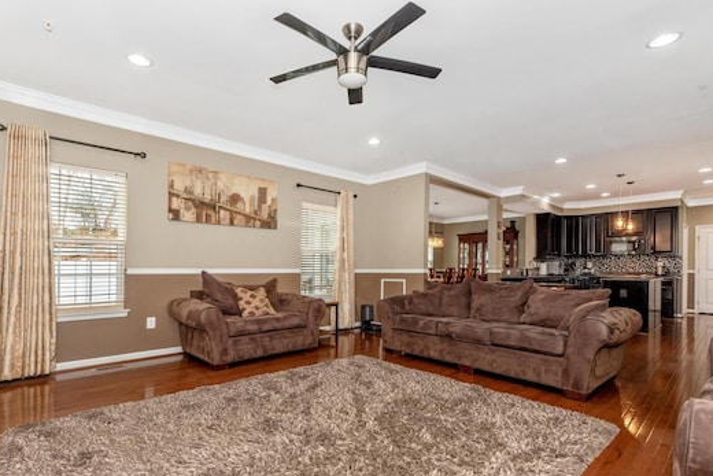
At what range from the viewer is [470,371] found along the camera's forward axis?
3856 millimetres

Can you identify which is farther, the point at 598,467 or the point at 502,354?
the point at 502,354

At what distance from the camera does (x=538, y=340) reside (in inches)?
133

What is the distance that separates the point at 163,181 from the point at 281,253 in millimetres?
1846

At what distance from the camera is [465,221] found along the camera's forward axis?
12.4m

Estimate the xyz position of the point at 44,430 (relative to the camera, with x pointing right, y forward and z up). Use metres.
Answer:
(-1.92, 2.23, -1.18)

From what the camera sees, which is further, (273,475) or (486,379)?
(486,379)

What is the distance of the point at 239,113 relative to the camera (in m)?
4.08

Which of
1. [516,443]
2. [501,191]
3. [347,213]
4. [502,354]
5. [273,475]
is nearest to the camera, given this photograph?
[273,475]

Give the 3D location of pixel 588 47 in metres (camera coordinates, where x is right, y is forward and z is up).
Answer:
(1.66, 2.95, 1.36)

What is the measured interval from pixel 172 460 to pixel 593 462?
224 centimetres

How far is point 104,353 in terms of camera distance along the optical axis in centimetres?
387

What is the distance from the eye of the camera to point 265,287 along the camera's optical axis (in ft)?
16.1

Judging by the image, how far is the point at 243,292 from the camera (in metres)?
4.54

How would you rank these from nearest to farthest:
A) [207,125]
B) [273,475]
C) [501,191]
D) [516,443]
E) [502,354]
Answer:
[273,475]
[516,443]
[502,354]
[207,125]
[501,191]

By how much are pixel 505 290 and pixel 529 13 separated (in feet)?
8.79

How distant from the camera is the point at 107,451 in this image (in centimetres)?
199

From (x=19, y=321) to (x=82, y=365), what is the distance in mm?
732

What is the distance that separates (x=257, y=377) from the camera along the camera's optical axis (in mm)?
3438

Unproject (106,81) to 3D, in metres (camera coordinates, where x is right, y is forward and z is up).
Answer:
(-2.20, 3.37, 1.37)

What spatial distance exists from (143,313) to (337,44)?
352cm

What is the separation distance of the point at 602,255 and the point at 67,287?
10312 millimetres

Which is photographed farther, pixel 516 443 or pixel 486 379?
pixel 486 379
